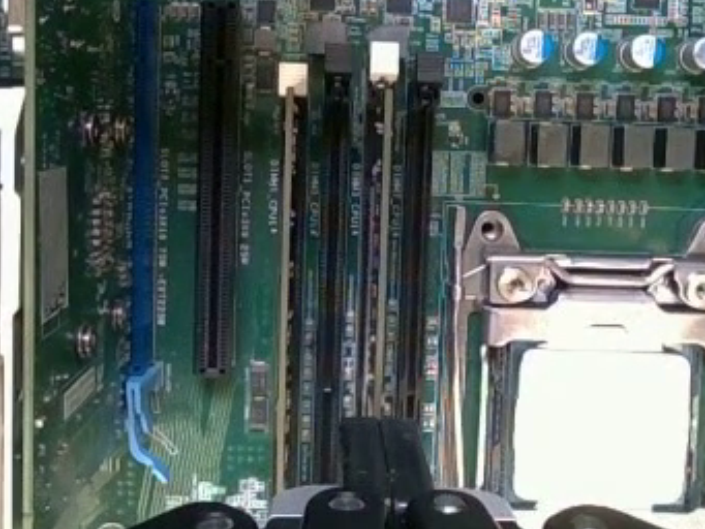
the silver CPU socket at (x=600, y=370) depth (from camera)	20.4 cm
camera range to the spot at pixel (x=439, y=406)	20.8 cm
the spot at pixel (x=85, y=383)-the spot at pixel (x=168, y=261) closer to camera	the spot at pixel (x=85, y=383)
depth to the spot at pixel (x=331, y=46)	17.7 cm
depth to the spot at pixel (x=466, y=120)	20.0 cm
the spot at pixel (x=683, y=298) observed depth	20.4 cm
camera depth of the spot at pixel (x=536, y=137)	19.7 cm
